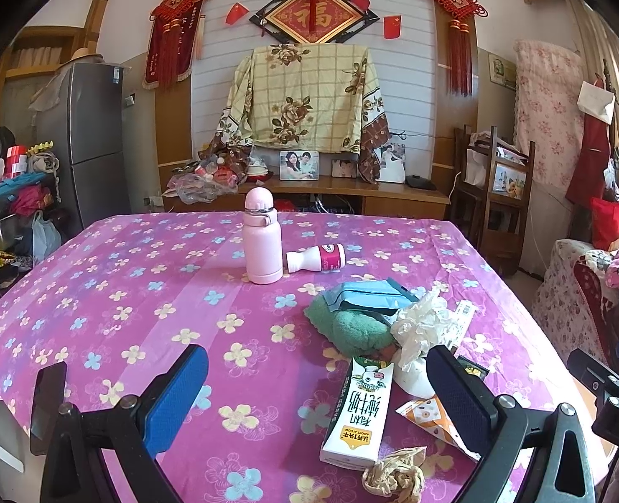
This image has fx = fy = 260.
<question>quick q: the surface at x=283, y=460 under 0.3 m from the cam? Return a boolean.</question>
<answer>true</answer>
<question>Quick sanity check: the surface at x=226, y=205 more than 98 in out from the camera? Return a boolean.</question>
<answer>false</answer>
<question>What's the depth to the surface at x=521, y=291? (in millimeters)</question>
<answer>around 1155 mm</answer>
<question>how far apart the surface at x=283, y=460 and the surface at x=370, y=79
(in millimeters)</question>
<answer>around 1719 mm</answer>
